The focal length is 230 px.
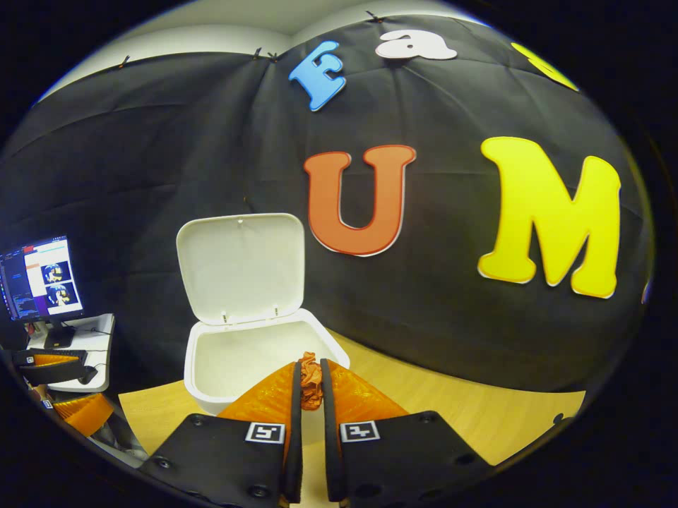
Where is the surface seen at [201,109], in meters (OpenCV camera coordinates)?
(-0.543, -0.707, 0.621)

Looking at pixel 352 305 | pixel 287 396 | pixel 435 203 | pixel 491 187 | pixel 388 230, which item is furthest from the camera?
pixel 352 305

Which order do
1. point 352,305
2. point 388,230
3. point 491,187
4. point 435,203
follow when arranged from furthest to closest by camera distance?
point 352,305
point 388,230
point 435,203
point 491,187

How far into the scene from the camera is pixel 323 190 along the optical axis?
1.877 feet

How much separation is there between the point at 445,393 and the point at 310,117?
3.028 feet

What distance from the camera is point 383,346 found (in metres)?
0.577

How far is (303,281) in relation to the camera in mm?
401

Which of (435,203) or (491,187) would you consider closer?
(491,187)

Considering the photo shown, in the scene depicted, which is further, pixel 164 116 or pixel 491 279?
pixel 164 116

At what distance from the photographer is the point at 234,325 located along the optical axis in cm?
35.6

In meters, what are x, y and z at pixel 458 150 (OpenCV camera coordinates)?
(0.245, -0.232, 0.360)

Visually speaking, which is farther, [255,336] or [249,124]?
[249,124]

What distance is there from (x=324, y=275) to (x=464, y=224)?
0.403m

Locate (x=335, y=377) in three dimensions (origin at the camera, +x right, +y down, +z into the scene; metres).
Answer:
(0.000, 0.076, 0.107)

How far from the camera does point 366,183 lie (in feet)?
1.679

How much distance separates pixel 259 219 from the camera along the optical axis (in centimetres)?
32.5

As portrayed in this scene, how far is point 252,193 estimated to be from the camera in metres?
0.711

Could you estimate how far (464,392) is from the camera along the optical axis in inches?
16.44

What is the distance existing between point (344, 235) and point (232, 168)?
0.536 meters

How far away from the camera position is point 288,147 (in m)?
0.599

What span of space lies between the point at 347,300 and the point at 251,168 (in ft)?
1.912

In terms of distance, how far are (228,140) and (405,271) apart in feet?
2.604

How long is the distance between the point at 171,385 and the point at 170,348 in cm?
49.9
